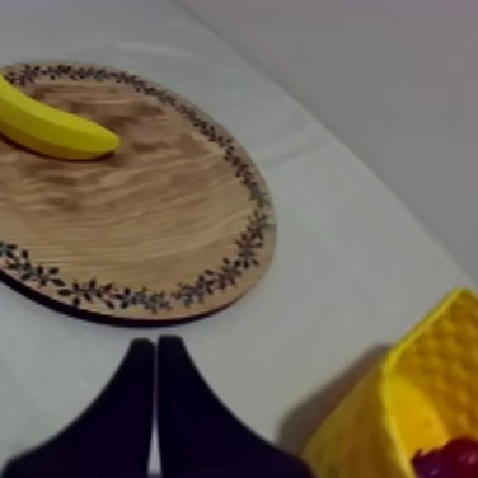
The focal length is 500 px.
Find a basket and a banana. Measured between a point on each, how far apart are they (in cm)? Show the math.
Basket: pixel (450, 387), depth ≈ 36.9 cm
Banana: pixel (52, 131), depth ≈ 36.4 cm
Offset in the image plane ≈ 39.4 cm
Depth offset = 36.9 - 36.4 = 0.5 cm
Total distance = √(offset in the image plane² + depth offset²) = √(39.4² + 0.5²) = 39.4 cm
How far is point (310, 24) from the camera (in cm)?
61.8
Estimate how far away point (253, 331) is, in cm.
35.7
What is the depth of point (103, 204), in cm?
37.3
